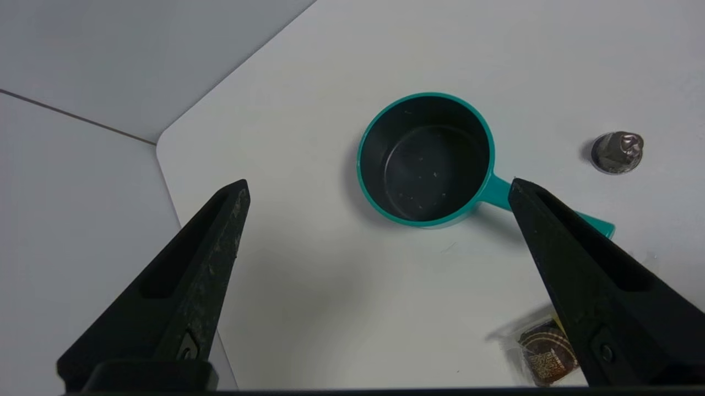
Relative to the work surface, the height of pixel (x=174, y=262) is 28.0 cm.
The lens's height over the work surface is 34.3 cm.
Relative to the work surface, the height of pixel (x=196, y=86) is 1.9 cm.
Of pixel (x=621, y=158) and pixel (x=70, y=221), pixel (x=621, y=158) is lower.
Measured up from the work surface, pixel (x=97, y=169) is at 9.6 cm.
